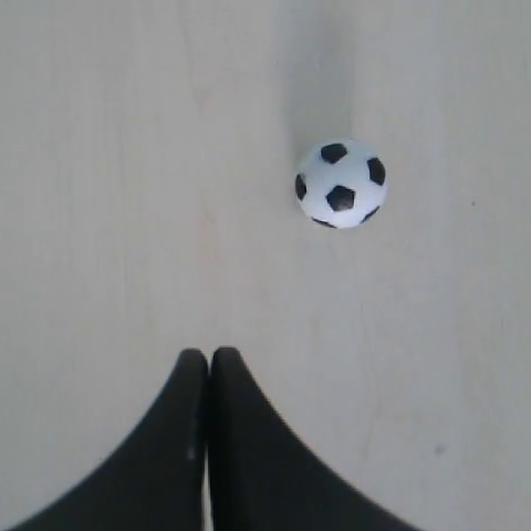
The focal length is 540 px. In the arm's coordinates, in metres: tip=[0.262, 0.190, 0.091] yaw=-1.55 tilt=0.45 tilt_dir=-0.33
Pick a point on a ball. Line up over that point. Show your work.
Ball: at (341, 179)
Going straight down, the gripper lands at: (167, 338)
Error right in the image ≈ 0.059 m
Error up in the image ≈ 0.061 m
Image right, in the arm's axes = (cos(yaw), sin(yaw)) = (cos(-1.55), sin(-1.55)) = (0.021, -1.000)
Image up, in the arm's axes = (-sin(yaw), cos(yaw)) = (1.000, 0.021)
Move = error right × image right + error up × image up = 0.059 × (0.021, -1.000) + 0.061 × (1.000, 0.021) = (0.062, -0.058) m
New position = tip + move = (0.262, 0.190) + (0.062, -0.058) = (0.324, 0.132) m
Distance to move = √(0.062² + (-0.058)²) = 0.085 m
Lined up before moving (within 0.02 m)? 0.085 ≥ 0.02, so no
